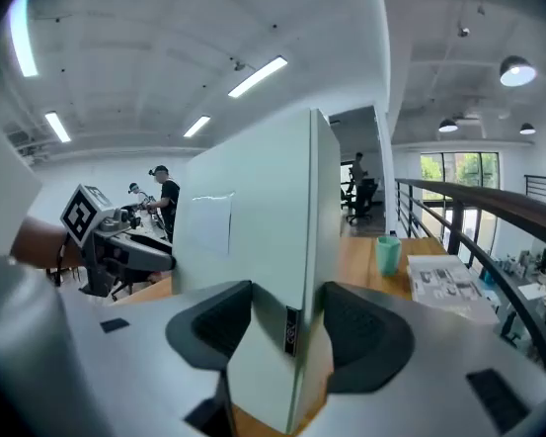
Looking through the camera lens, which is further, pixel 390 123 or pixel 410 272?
pixel 390 123

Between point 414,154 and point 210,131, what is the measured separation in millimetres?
7045

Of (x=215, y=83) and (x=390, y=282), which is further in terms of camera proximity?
(x=215, y=83)

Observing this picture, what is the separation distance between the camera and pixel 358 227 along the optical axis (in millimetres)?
2956

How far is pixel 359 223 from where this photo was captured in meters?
3.17

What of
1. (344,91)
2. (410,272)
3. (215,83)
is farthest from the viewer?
(215,83)

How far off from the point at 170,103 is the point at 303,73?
336.2 centimetres

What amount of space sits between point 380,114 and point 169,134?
590.7 cm

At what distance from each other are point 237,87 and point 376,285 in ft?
9.59

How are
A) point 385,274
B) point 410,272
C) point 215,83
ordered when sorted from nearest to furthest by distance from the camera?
point 410,272 → point 385,274 → point 215,83

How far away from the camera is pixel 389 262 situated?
13.09 inches

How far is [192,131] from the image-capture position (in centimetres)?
319.4

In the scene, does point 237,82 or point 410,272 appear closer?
point 410,272

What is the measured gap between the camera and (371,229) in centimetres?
268.1

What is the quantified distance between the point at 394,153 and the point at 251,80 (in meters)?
4.91

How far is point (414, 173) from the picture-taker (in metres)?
3.69

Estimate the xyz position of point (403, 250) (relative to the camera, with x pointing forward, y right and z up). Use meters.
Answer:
(0.420, 0.466, -0.123)

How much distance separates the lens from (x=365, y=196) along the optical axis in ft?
9.27

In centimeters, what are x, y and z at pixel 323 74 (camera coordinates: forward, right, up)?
(205.4, 92.1, 277.6)

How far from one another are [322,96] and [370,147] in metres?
2.86

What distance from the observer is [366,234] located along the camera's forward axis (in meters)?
2.56

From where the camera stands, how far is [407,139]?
10.935 feet

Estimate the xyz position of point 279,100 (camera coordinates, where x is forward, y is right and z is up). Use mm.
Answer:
(2783, 112, 2643)
